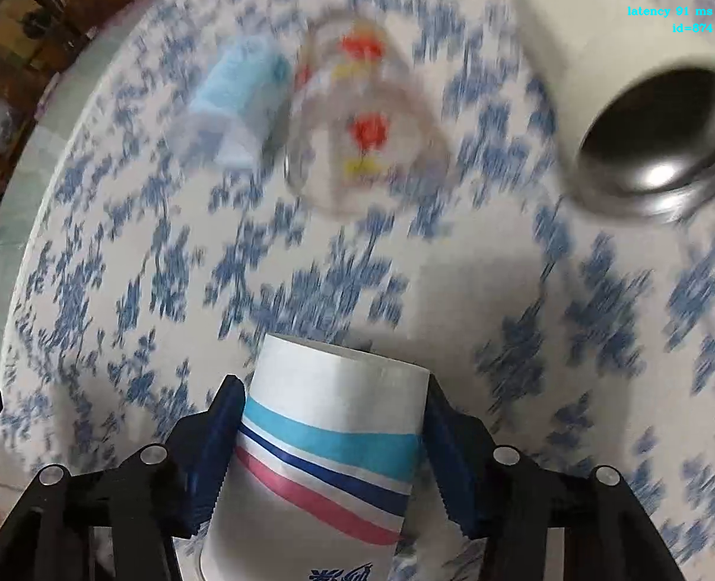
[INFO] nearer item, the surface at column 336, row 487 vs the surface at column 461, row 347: the surface at column 336, row 487
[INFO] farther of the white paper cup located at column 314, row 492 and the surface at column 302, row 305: the surface at column 302, row 305
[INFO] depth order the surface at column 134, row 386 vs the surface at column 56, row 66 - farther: the surface at column 56, row 66
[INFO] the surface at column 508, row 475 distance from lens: 0.067 metres
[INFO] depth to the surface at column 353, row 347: 0.157 metres
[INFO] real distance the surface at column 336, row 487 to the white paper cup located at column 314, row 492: 0.005 metres
